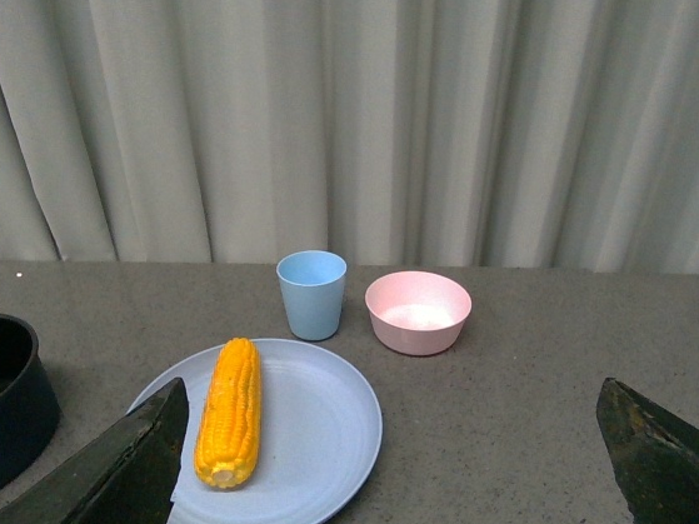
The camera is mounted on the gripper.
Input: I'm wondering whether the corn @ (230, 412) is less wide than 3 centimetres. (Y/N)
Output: N
